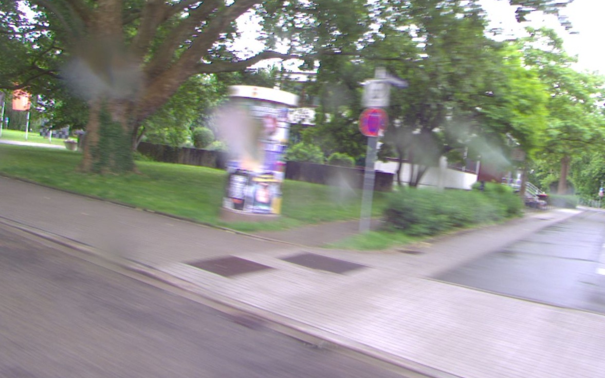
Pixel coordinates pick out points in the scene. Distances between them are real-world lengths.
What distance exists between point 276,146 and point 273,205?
4.08 ft

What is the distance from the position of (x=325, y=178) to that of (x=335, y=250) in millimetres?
23772

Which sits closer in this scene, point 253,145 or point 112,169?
point 253,145

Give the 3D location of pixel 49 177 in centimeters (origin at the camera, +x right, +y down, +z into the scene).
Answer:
(-720, -33, 1561)

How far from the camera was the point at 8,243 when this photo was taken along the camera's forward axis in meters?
7.92

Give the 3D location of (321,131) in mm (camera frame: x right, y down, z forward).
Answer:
(1102, -3028, 27700)

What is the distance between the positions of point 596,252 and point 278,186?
8453 mm

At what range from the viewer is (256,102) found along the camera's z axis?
10.9 m

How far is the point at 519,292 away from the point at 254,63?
14.6 meters

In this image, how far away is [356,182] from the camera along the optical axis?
32.1 metres

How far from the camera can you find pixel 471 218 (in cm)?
1685

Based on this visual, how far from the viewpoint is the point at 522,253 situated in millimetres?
11388

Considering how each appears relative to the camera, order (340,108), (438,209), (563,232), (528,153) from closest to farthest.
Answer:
1. (438,209)
2. (563,232)
3. (528,153)
4. (340,108)

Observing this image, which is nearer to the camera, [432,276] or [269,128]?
[432,276]

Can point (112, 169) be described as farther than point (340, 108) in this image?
No

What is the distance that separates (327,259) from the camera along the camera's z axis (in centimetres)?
859

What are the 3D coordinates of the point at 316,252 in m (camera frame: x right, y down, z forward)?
(0.27, 1.09, 9.15)

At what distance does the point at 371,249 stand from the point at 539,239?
739cm

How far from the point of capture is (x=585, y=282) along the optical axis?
8.06 meters

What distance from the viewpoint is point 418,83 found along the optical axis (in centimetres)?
2401

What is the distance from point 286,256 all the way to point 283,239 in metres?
1.40

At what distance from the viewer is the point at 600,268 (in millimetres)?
9897

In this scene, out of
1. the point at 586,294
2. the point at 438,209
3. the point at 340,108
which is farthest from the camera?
the point at 340,108
